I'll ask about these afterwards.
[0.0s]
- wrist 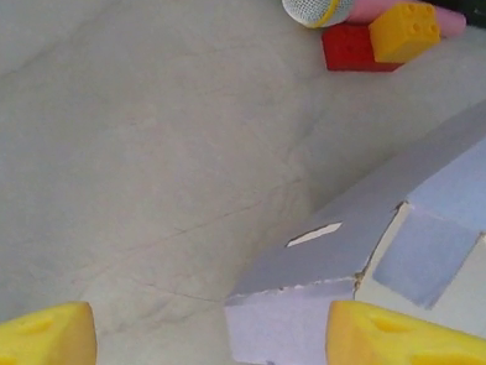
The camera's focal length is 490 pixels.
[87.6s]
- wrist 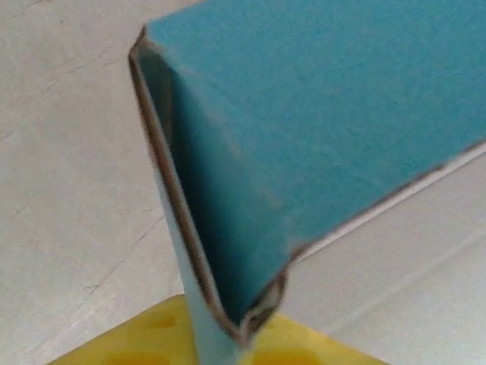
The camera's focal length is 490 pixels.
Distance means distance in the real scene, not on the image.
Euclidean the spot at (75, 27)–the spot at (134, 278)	4.9 inches.
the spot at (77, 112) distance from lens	8.3 inches.
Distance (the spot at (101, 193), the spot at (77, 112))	1.6 inches.
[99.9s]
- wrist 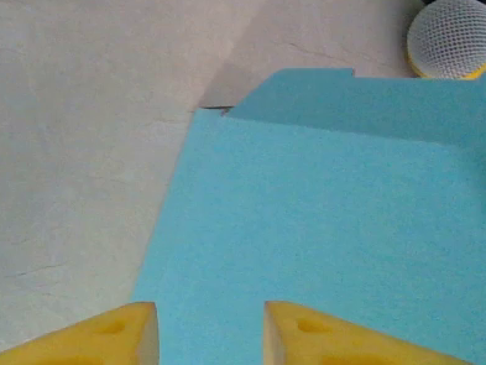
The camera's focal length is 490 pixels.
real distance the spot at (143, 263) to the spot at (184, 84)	3.0 inches.
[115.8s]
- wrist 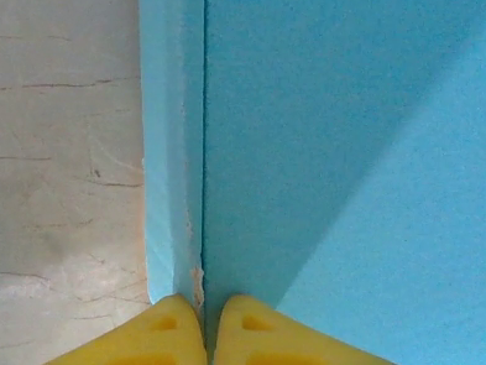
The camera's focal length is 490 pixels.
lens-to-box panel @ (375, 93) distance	3.9 inches.
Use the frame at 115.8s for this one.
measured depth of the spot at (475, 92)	4.6 inches.
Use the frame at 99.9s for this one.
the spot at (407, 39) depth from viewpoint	11.5 inches.
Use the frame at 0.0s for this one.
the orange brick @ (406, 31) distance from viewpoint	14.0 inches.
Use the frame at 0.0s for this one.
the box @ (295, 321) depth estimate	7.9 inches.
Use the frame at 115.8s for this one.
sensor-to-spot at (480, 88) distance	4.6 inches.
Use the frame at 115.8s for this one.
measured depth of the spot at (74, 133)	3.8 inches.
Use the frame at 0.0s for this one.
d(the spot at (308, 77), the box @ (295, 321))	9.2 inches.
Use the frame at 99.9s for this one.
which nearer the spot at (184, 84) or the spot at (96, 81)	The spot at (96, 81).
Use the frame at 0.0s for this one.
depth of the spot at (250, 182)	13.8 inches.
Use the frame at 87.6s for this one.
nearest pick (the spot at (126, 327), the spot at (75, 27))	The spot at (126, 327).
